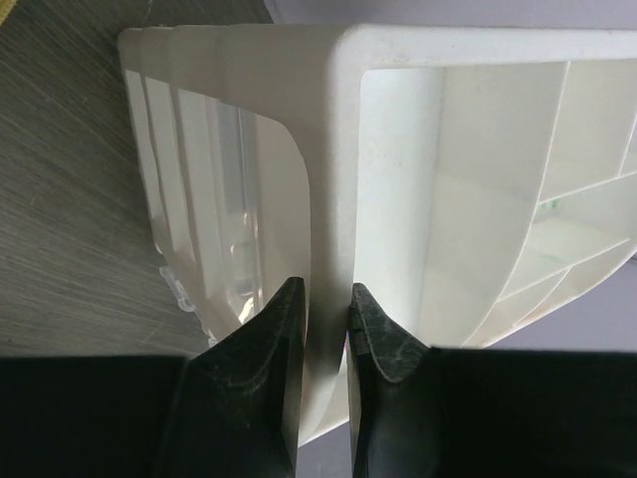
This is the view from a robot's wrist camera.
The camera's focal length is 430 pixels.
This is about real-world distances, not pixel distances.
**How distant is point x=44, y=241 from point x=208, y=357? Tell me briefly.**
The straight-line distance between point x=208, y=357 and point x=44, y=241 is 26 cm.

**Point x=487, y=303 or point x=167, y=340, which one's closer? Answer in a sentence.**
Checking point x=167, y=340 against point x=487, y=303, the one with less depth is point x=487, y=303.

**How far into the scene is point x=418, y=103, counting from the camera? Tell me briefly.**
Point x=418, y=103 lies at roughly 23 cm from the camera.

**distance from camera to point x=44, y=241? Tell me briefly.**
Point x=44, y=241 sits 29 cm from the camera.

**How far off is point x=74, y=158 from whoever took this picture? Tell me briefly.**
Looking through the camera, point x=74, y=158 is about 29 cm away.

